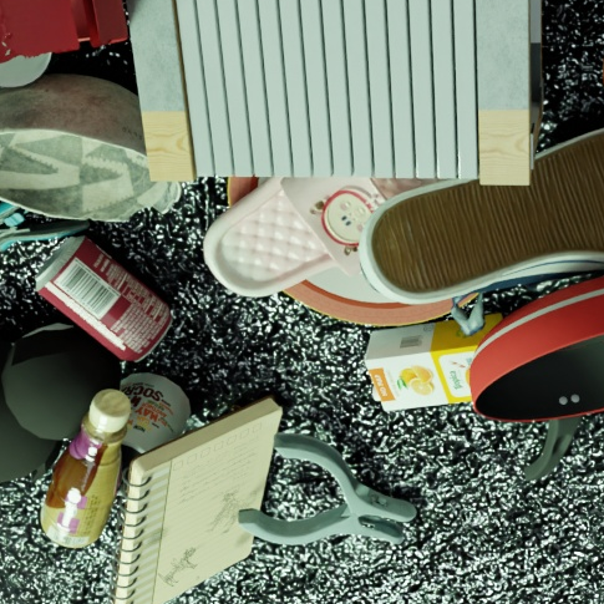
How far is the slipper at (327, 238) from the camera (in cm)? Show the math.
Edges: (205, 260), (428, 183)
Physical span across the line of sight ≈ 18.2 cm
Span in the image = √((428 − 205)² + (260 − 183)²) = 236 px
Focal length ≈ 1140 px
Distance from the camera = focal length × physical span ÷ span in the image = 1140 × 18.2 ÷ 236 = 87.9 cm
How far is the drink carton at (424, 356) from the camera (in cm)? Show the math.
Edges: (370, 335), (502, 318)
Physical span across the line of sight ≈ 11.3 cm
Span in the image = √((502 − 370)² + (335 − 318)²) = 133 px
Distance from the camera = focal length × physical span ÷ span in the image = 1140 × 11.3 ÷ 133 = 96.9 cm
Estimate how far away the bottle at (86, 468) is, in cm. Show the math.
Edges: (115, 389), (65, 547)
Physical span across the line of sight ≈ 14.3 cm
Span in the image = √((115 − 65)² + (547 − 389)²) = 166 px
Distance from the camera = focal length × physical span ÷ span in the image = 1140 × 14.3 ÷ 166 = 98.2 cm
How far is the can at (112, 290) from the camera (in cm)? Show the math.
Edges: (51, 255), (157, 343)
Physical span across the line of sight ≈ 12.1 cm
Span in the image = √((157 − 51)² + (343 − 255)²) = 138 px
Distance from the camera = focal length × physical span ÷ span in the image = 1140 × 12.1 ÷ 138 = 100.0 cm
